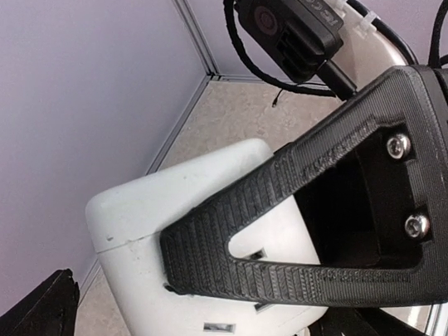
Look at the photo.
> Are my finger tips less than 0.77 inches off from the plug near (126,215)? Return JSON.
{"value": false}
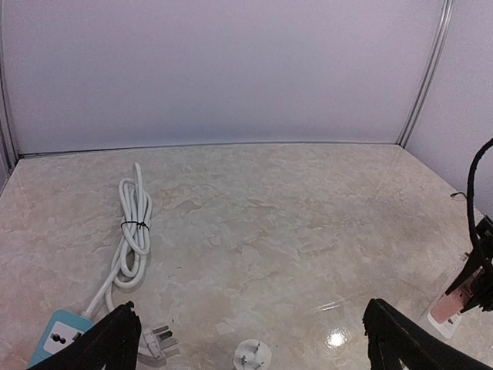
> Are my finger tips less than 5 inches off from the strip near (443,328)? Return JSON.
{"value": false}
